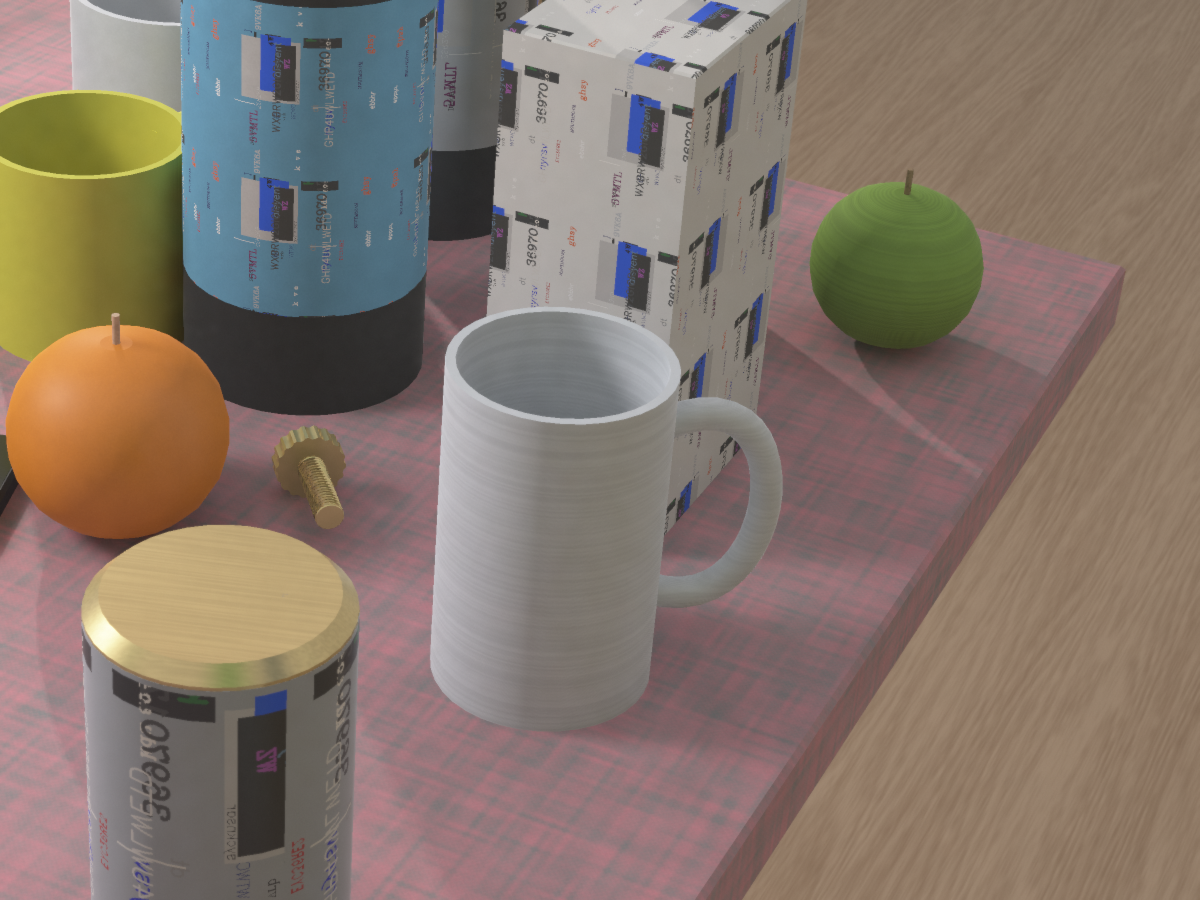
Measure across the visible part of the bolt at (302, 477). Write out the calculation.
Actual span ~ 2.2 cm
Opposite edges: (277, 477), (342, 477)
Apparent span = 342 - 277 = 65 px
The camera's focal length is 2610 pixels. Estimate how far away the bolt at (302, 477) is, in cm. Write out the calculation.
Distance = focal length * actual span / apparent span = 2610 * 2.2 / 65 = 88.3 cm
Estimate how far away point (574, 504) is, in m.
0.74
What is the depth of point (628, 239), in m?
0.82
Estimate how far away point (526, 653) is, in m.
0.77
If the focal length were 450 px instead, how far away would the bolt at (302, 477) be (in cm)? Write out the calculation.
Distance = focal length * actual span / apparent span = 450 * 2.2 / 65 = 15.2 cm
